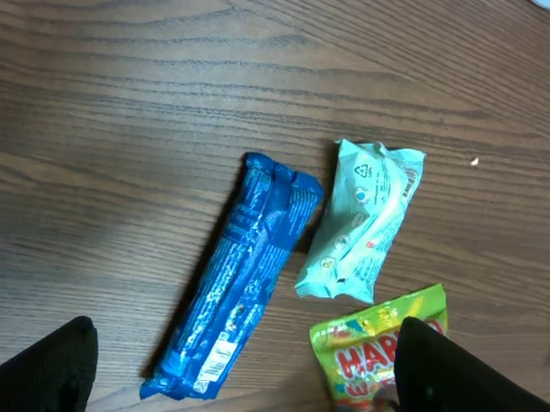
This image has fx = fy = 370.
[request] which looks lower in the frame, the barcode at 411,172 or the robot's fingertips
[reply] The robot's fingertips.
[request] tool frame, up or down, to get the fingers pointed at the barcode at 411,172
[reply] Down.
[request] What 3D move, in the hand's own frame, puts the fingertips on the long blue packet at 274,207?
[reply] Right 2.2 cm; down 3.9 cm; forward 15.5 cm.
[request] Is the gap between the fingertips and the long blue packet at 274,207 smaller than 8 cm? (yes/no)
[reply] No.
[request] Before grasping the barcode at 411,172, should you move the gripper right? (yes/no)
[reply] Yes.
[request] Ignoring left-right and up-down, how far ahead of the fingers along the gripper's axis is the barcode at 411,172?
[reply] Approximately 19.3 cm.
